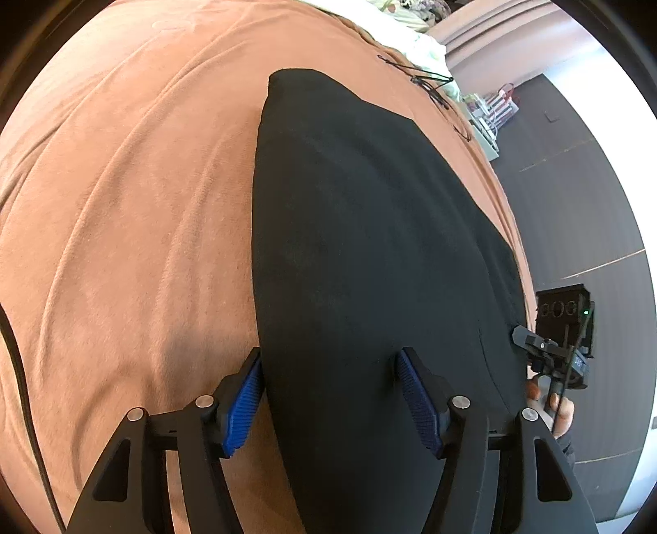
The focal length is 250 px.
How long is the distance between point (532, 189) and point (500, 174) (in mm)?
248

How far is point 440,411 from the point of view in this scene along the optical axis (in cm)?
7.1

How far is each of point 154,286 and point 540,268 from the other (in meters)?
1.619

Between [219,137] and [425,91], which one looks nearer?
[219,137]

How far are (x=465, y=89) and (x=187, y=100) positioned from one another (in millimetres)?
1684

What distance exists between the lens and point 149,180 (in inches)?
3.79

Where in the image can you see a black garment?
(361, 247)

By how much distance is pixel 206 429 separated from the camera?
2.45 inches

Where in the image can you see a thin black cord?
(431, 82)

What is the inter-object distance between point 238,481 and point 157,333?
2.99 inches

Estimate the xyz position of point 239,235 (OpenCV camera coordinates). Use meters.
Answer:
(-0.045, -0.024, 0.120)

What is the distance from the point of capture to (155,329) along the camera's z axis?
3.38 inches

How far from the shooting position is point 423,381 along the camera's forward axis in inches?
3.51

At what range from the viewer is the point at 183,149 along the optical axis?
11.1cm

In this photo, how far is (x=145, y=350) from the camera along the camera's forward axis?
0.081 metres

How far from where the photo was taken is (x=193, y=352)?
0.307ft

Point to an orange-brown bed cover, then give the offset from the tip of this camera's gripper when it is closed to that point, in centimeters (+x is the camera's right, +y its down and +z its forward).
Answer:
(123, 206), offset (-9.7, -7.1, -4.5)

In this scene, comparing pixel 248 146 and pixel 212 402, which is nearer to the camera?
pixel 212 402

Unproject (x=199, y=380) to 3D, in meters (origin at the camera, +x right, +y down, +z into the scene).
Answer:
(-0.056, 0.041, 0.092)

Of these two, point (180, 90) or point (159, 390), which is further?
point (180, 90)
